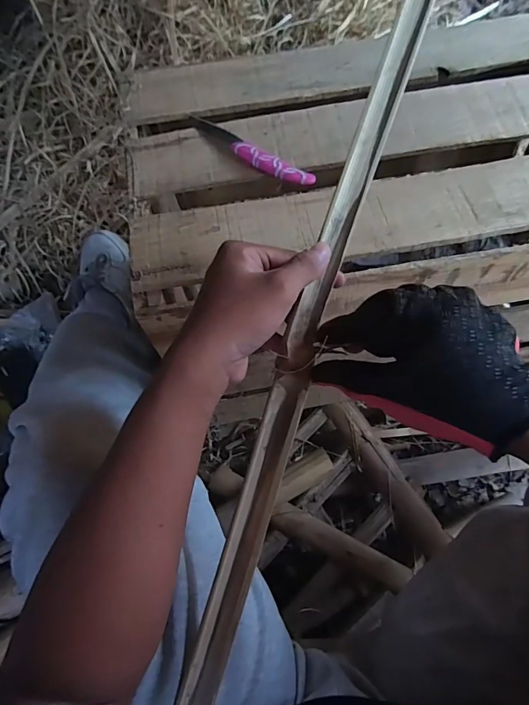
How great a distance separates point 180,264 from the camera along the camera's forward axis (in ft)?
1.358

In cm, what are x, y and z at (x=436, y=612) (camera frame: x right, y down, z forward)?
(18.1, 27.3, 38.7)

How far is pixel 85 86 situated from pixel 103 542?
3.177 ft

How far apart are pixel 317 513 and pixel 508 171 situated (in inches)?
20.61

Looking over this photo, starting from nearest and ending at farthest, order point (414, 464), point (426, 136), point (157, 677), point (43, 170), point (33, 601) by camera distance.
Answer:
point (33, 601) → point (157, 677) → point (426, 136) → point (414, 464) → point (43, 170)

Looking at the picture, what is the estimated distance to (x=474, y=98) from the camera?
492mm

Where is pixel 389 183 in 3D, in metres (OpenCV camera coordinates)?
(0.132, -0.171, 0.443)

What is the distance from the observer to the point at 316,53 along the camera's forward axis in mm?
554

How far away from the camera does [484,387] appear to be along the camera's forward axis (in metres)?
0.242

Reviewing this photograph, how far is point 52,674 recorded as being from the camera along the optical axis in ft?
0.791

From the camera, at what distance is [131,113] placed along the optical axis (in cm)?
52.1

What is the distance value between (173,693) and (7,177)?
1012 mm

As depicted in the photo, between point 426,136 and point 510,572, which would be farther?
point 426,136

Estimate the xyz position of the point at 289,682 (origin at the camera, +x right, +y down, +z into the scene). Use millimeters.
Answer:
(26, 341, 380)

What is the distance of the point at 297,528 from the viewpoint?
621 millimetres

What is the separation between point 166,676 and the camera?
0.973 ft

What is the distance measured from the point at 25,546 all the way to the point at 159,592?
0.119m

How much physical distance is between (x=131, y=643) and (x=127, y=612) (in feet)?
0.088

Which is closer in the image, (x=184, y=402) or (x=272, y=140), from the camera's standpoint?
(x=184, y=402)

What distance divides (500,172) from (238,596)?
0.482m

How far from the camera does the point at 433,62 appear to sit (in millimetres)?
523

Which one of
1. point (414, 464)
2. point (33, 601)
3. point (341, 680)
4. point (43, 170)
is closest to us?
point (33, 601)
